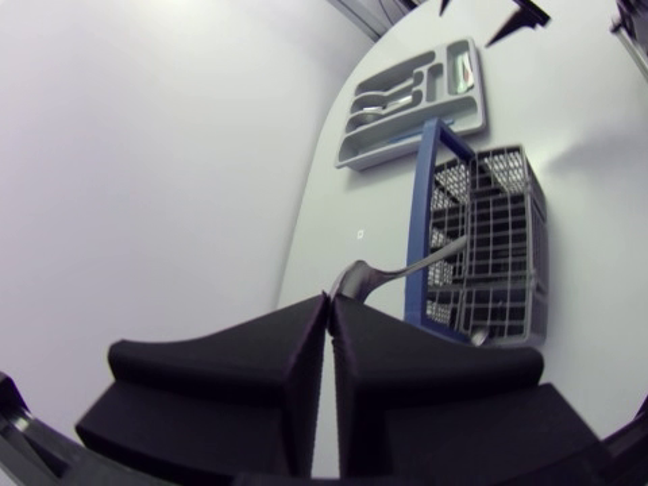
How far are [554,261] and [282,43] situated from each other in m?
1.035

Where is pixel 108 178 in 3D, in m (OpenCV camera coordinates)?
(-0.480, -0.132, 0.547)

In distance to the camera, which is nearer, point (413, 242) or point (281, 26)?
point (413, 242)

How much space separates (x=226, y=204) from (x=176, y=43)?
1.626 ft

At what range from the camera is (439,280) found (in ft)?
1.047

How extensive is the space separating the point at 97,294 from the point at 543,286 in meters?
0.768

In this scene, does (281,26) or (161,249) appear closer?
(161,249)

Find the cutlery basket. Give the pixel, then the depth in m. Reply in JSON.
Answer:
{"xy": [508, 243], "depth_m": 0.271}

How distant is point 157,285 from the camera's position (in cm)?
60.8

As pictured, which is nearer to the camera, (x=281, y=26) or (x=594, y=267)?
(x=594, y=267)

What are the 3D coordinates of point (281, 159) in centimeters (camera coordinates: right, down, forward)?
(-12.5, -24.0, 86.1)

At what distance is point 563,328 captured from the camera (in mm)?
276

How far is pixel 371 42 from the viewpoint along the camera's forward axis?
4.132 feet

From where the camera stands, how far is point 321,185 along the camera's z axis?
32.32 inches

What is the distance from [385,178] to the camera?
0.631 m

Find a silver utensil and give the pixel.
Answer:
(386, 274)

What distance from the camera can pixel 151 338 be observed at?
1.907ft

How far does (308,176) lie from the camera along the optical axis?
0.900 m

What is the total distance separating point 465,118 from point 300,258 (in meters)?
0.510
